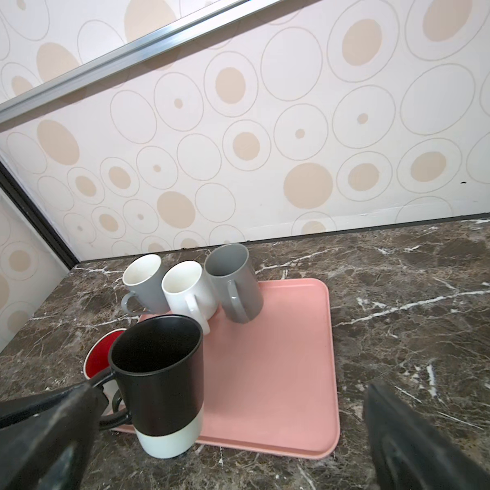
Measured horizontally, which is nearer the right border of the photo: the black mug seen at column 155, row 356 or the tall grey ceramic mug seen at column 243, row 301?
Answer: the tall grey ceramic mug
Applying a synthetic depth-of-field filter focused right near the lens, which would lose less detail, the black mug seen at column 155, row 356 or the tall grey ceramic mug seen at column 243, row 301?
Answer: the black mug
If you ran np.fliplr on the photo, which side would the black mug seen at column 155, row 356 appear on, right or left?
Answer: right
